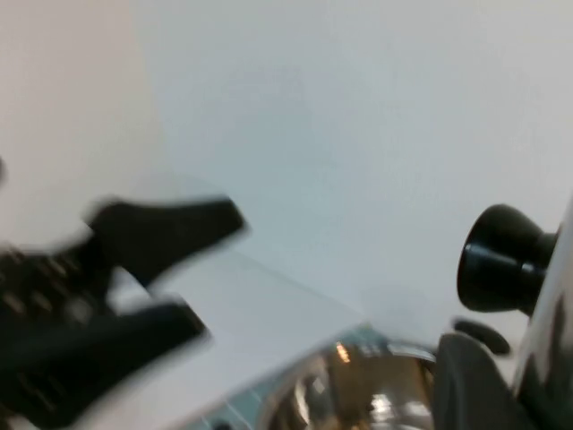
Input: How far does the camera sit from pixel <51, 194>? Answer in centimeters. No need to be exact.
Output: 111 cm
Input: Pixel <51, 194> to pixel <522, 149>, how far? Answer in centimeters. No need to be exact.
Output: 90 cm
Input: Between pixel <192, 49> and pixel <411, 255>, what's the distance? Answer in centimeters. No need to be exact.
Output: 54 cm
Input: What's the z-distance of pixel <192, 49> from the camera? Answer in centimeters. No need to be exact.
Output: 97 cm
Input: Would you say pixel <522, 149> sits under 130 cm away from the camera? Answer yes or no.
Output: Yes
